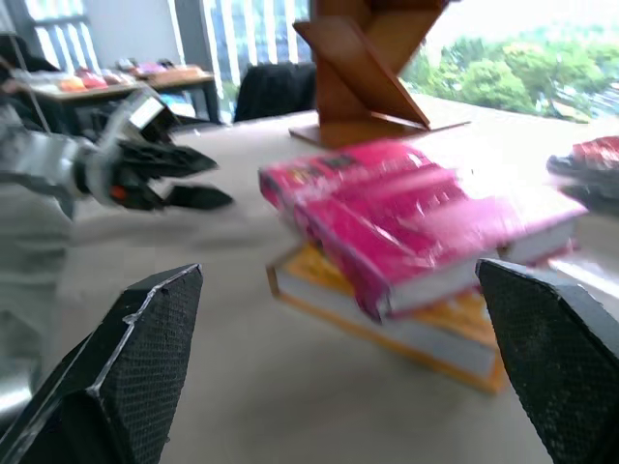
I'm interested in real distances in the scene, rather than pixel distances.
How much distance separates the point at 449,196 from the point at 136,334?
22.6 cm

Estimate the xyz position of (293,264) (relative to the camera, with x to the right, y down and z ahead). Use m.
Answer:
(-0.008, 0.023, 0.266)

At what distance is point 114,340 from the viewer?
0.064m

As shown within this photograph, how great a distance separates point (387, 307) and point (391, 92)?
452 millimetres

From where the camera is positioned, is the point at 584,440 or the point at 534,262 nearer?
the point at 584,440

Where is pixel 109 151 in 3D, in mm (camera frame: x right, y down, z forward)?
(-183, -76, 356)

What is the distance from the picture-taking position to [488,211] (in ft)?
0.753

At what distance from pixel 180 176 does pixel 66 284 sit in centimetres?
13.3

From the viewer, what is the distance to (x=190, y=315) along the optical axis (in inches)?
3.59

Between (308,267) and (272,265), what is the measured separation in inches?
1.11

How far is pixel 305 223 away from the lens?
0.856 ft

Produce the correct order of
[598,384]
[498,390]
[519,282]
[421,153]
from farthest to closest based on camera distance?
[421,153], [498,390], [519,282], [598,384]

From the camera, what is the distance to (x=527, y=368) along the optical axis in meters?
0.078

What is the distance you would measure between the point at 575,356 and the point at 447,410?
0.123 metres

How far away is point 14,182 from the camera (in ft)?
1.235

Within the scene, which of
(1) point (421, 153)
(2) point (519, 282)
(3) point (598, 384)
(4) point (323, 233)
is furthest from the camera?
(1) point (421, 153)

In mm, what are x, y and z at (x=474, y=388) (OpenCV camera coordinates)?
(81, 75, 180)

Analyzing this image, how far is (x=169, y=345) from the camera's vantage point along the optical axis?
0.078 meters

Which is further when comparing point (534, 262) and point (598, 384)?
point (534, 262)

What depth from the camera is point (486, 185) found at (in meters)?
0.261

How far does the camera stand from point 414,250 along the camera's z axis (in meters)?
0.202

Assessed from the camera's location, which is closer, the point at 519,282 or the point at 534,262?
the point at 519,282

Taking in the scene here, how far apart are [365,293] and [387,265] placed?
2.0 cm
